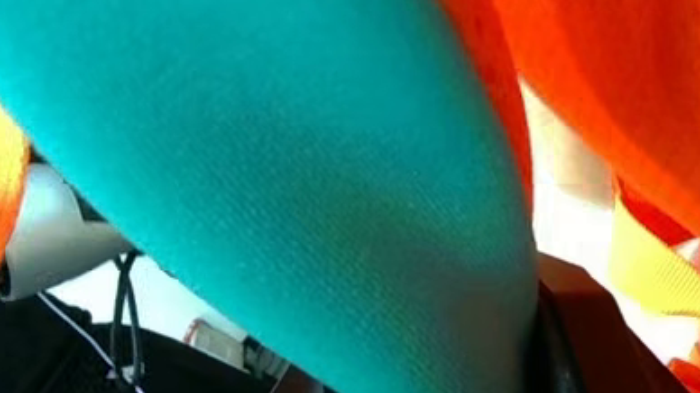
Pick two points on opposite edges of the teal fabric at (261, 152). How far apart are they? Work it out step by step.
Physical span ≈ 2.9 cm
Edge pixels: (146, 252), (434, 3)
Apparent span = √((434 − 146)² + (252 − 3)²) = 381 px
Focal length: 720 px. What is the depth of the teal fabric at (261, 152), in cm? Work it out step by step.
Distance from the camera = focal length × physical span / apparent span = 720 × 2.9 / 381 = 5.5 cm
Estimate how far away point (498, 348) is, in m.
0.065
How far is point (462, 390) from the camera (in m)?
0.063
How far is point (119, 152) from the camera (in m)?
0.053
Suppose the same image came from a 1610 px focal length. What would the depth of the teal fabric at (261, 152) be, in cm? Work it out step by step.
Distance from the camera = focal length × physical span / apparent span = 1610 × 2.9 / 381 = 12.3 cm
